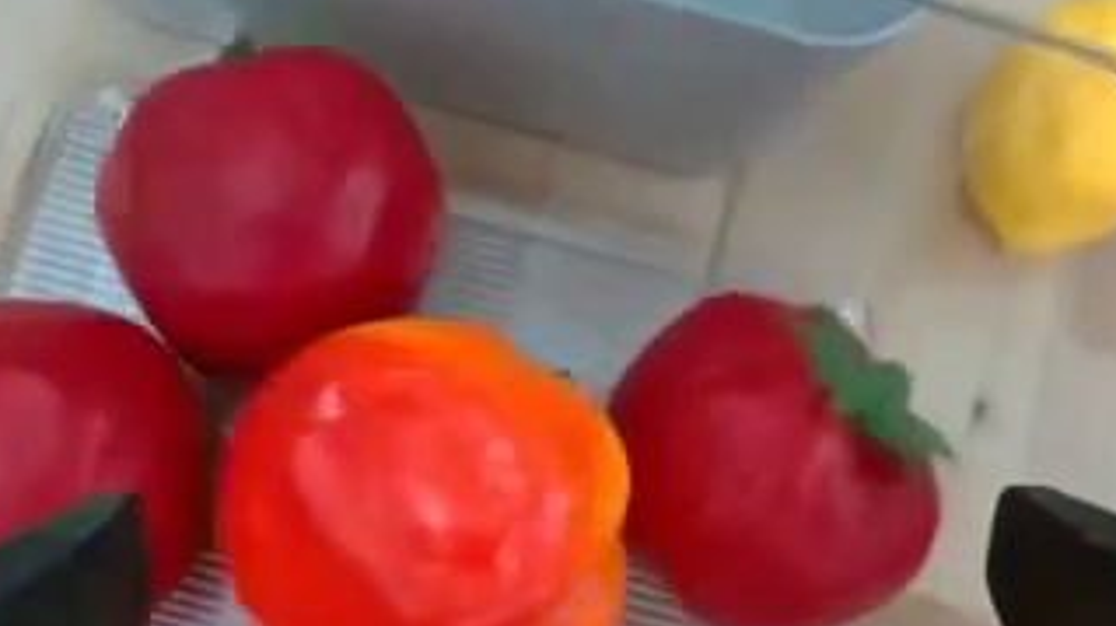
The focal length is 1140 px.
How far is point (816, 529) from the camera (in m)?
0.205
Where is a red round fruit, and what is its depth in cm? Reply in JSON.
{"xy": [26, 410], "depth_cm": 19.2}
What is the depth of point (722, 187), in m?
0.288
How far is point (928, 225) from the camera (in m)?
0.292
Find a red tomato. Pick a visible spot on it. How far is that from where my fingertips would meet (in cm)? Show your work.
Where the fingertips would meet: at (575, 549), depth ≈ 11.0 cm
Red tomato: at (267, 176), depth ≈ 20.2 cm
Forward = object depth − fingertip depth = 20.2 − 11.0 = 9.2 cm
Right of the fingertips ≈ -4.6 cm
Down from the fingertips ≈ -5.0 cm
Total distance = √(forward² + right² + down²) = √(9.2² + (-4.6)² + (-5.0)²) = 11.4 cm
